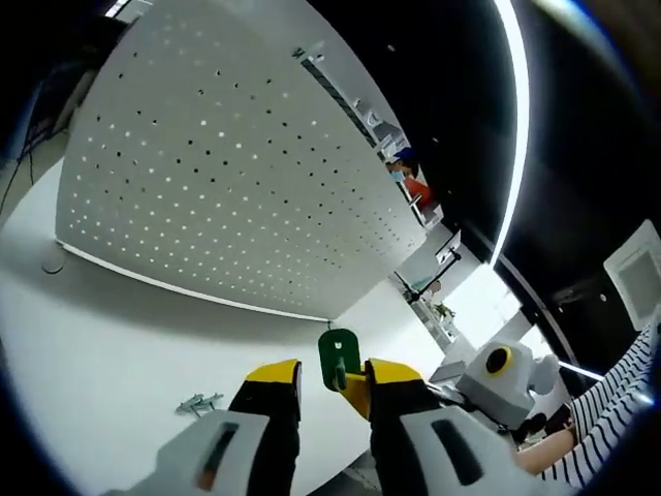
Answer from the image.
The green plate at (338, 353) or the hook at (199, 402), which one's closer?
the green plate
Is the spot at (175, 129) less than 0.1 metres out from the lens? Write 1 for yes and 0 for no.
0
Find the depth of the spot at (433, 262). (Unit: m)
5.031 metres
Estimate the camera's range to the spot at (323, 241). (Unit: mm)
383 millimetres
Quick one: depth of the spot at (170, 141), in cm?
16.1 centimetres
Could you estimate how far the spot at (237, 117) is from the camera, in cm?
18.2 centimetres
